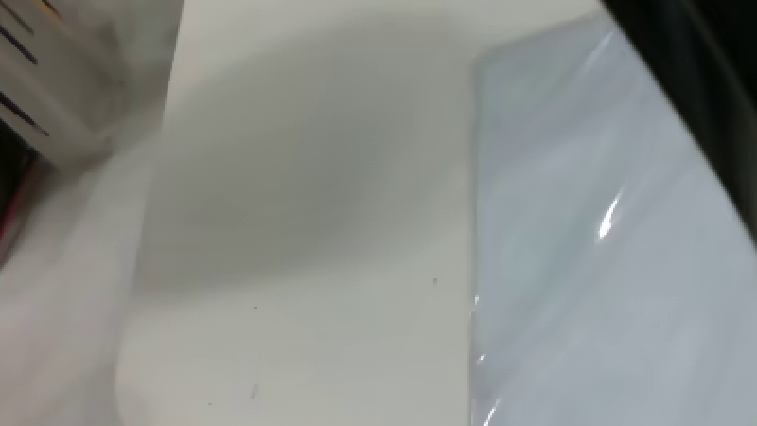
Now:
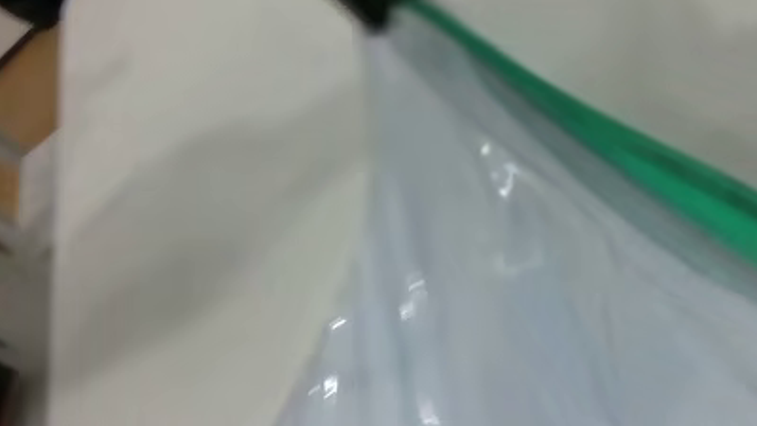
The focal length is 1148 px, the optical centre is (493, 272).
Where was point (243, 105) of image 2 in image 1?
[466, 0]
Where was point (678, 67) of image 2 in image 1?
out of view
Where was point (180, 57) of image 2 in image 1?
out of view
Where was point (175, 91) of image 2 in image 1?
out of view
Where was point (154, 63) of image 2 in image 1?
out of view
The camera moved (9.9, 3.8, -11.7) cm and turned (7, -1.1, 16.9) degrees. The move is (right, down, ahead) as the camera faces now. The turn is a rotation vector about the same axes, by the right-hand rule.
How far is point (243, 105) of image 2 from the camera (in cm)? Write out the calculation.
Same point in image 1: (466, 0)
Lens distortion: small
Corrected for the turn = (466, 0) rotated by (-7, 1.1, -16.9) degrees = (432, 159)
Disparity in x = 432 - 243 = 189 px
Pixels from centre = 432 - 493 = -61 px
Depth = (focal length * move right - pixels from centre * move ahead) / disparity = (1148 * 9.9 - (-61) * (-11.7)) / 189 = (11365.2 - 713.7) / 189 = 10651.5 / 189 = 56.4 cm
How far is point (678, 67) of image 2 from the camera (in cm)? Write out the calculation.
Same point in image 1: out of view, so can't triangulate
Depth by eye ~ 38.5 cm
